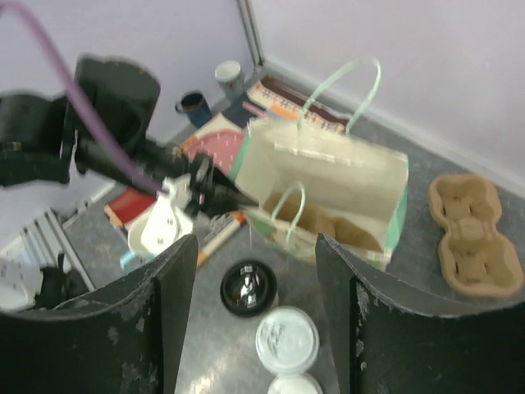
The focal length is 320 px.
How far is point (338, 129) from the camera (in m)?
0.744
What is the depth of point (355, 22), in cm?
64.5
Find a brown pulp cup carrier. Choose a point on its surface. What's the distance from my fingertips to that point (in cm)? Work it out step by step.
Where the fingertips would meet: at (256, 242), depth ≈ 14.9 cm
Brown pulp cup carrier: at (476, 238), depth ≈ 51.1 cm
Ahead = object depth - fingertip depth = 51.1 - 14.9 = 36.2 cm
Right of the fingertips ≈ 34.8 cm
Down from the fingertips ≈ 4.5 cm
Total distance = sqrt(ahead^2 + right^2 + down^2) = sqrt(36.2^2 + 34.8^2 + 4.5^2) = 50.4 cm
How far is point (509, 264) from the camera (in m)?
0.478
